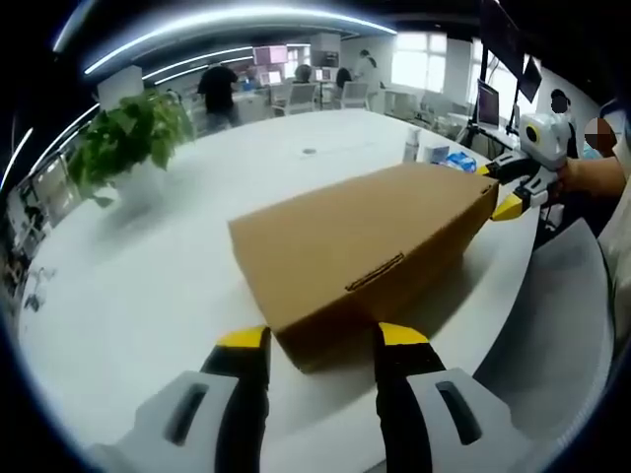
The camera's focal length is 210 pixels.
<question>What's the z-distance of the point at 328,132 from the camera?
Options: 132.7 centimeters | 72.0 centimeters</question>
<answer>72.0 centimeters</answer>
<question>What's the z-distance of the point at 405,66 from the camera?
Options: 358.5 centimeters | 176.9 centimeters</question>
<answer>358.5 centimeters</answer>
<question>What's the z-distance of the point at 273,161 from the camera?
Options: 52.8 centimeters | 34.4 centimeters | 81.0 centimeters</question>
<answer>52.8 centimeters</answer>
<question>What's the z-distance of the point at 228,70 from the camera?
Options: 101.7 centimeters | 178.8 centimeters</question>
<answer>178.8 centimeters</answer>
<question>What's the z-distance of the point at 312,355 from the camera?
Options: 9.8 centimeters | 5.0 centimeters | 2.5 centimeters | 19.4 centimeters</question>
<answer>9.8 centimeters</answer>
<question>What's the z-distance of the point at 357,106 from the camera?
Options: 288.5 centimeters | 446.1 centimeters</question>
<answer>288.5 centimeters</answer>
